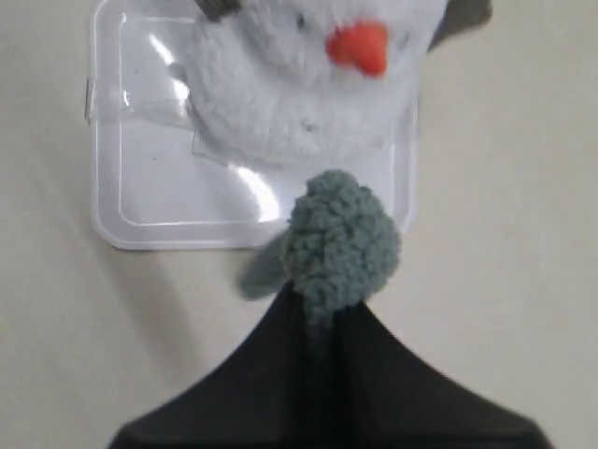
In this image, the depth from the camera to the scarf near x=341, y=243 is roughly 11.1 cm.
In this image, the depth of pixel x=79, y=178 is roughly 35.3 cm.
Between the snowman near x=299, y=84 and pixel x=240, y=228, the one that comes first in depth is the snowman near x=299, y=84.
